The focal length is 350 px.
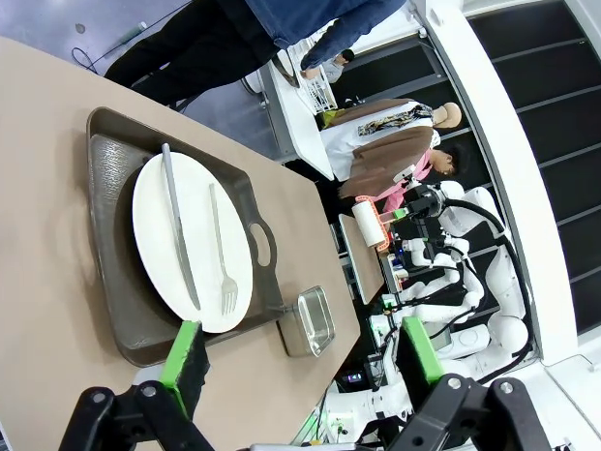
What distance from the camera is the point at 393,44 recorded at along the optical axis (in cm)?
459.8

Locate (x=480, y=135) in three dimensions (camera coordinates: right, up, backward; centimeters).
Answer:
(246.7, 124.4, -428.4)

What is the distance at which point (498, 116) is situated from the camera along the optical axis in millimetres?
4015

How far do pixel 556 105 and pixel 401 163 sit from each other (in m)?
3.539

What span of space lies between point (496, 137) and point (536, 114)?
27.54 inches

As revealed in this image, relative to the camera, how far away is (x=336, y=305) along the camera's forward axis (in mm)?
1051

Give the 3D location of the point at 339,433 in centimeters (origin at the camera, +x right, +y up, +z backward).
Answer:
(12.8, -67.9, -101.0)

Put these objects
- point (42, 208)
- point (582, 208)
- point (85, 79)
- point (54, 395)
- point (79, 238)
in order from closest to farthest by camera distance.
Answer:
point (54, 395) < point (42, 208) < point (79, 238) < point (85, 79) < point (582, 208)

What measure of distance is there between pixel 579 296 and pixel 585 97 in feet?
8.908

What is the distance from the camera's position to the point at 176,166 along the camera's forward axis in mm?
468

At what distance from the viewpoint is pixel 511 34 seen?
3842 mm

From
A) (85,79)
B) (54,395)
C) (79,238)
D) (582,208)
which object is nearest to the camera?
(54,395)

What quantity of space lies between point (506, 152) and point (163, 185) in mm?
4677

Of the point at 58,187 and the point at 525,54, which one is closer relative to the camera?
the point at 58,187

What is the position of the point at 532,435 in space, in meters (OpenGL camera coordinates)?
(0.062, -0.056, -0.067)

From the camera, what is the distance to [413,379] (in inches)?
4.63

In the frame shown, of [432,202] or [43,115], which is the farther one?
[432,202]

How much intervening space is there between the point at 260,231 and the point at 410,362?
1.988 feet

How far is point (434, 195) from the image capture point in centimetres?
93.1

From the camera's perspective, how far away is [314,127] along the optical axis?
68.49 inches

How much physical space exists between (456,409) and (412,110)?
2201mm

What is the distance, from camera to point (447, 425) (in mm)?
79

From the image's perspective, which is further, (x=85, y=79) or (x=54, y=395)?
(x=85, y=79)
